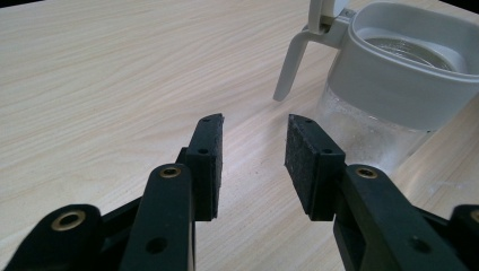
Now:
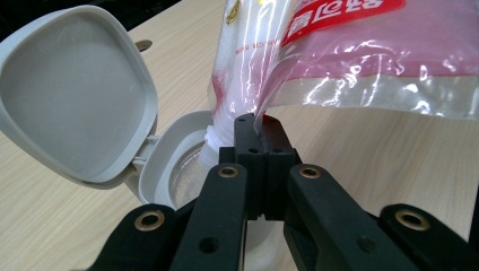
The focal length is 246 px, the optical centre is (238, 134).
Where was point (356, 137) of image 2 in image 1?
[470, 111]
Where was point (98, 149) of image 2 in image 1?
out of view
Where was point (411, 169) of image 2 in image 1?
out of view
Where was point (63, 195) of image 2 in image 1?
[173, 73]
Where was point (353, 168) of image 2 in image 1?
[466, 134]
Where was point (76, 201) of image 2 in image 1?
[185, 80]
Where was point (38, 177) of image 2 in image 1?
[148, 52]
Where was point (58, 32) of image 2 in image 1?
out of view
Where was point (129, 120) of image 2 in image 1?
out of view
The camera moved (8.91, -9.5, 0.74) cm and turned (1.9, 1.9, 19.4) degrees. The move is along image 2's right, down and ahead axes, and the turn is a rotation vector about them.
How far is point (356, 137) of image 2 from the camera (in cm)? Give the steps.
In image 1: (470, 111)
Lens distortion: small
Without the rotation = (470, 111) rotated by (-1.9, -1.9, -19.4) degrees = (435, 48)
Shift in y = 48 - 137 = -89 px
Pixels from centre = 48 - 134 = -86 px
Depth = (focal length * move down - pixels from centre * move ahead) / shift = (246 * (-9.5) - (-86) * 0.74) / (-89) = (-2337 - (-63.64)) / (-89) = -2273.36 / (-89) = 25.5 cm
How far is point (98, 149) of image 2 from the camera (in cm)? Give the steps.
In image 1: out of view, so can't triangulate
Depth by eye: about 12.7 cm
